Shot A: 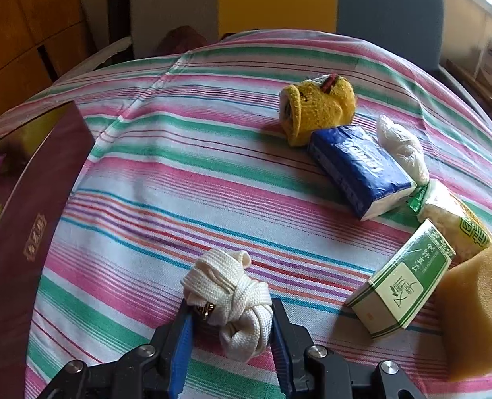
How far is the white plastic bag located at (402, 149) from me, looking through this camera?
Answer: About 17.1cm.
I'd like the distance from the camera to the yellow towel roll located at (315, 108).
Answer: About 18.6cm.
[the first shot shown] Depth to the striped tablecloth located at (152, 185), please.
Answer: About 17.6cm.
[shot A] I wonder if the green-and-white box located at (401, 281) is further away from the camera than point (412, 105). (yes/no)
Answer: No.
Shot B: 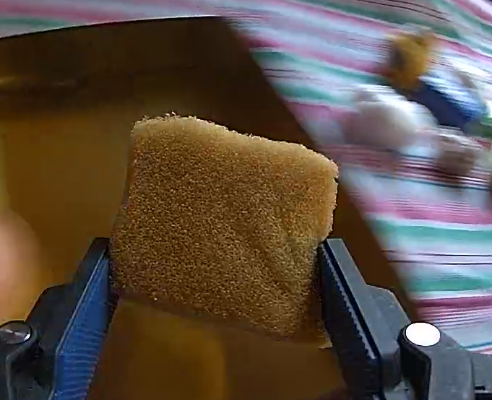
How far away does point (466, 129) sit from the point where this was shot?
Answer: About 42.2cm.
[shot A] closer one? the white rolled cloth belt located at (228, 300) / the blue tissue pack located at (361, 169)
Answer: The white rolled cloth belt.
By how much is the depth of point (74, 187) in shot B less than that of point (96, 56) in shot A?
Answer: 37.3cm.
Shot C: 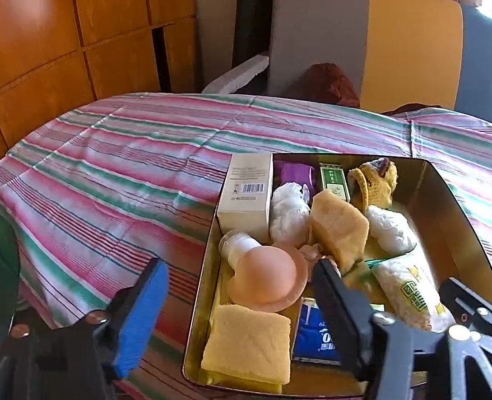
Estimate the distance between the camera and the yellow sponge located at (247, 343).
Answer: About 19.0cm.
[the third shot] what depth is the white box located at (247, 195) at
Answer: About 29.2cm.
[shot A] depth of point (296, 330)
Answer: About 8.7cm.
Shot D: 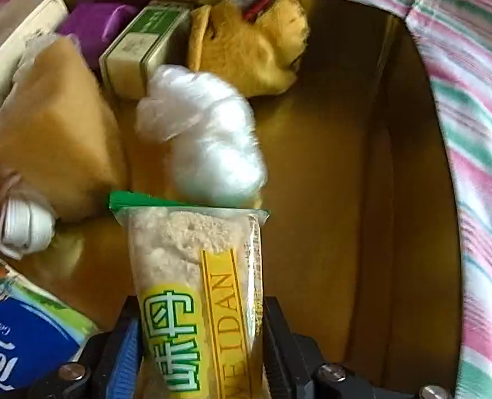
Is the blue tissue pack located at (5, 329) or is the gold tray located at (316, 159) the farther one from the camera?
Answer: The gold tray.
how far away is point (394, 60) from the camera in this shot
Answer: About 18.4cm.
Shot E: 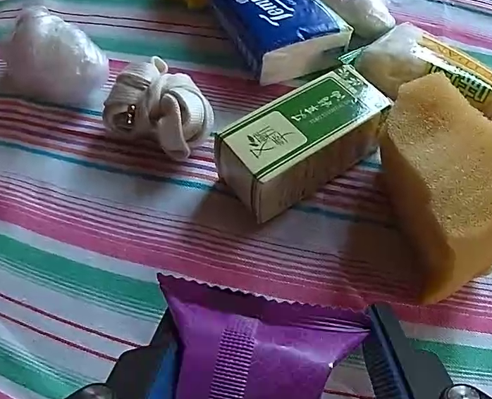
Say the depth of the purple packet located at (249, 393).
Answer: About 8.8cm.
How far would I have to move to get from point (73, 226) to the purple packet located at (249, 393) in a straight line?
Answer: About 12.6cm.
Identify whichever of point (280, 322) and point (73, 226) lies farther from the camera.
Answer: Point (73, 226).
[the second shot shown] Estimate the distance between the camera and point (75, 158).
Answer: About 29.5cm.
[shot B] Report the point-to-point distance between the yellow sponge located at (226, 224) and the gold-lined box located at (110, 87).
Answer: About 26.6cm.
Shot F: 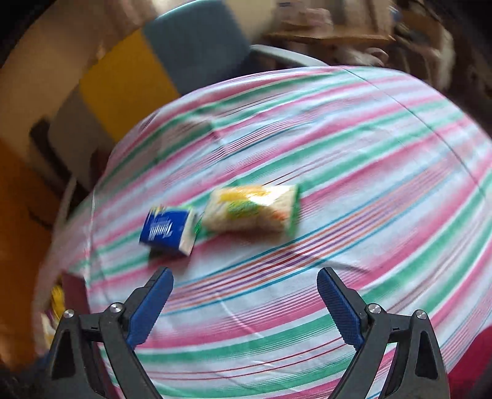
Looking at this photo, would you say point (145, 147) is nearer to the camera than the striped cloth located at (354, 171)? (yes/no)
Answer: No.
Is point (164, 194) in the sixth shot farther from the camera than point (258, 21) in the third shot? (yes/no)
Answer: No.
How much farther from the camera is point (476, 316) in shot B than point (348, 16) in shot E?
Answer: 7.9cm.
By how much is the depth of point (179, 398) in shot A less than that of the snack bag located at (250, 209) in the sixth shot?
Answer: 9.4cm.
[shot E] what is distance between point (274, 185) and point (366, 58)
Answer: About 9.4cm.
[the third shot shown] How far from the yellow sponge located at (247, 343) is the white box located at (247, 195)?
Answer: About 15.2cm.
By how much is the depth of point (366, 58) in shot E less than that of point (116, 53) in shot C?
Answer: 68.3cm.
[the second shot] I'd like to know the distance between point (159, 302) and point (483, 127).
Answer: About 45.6cm.
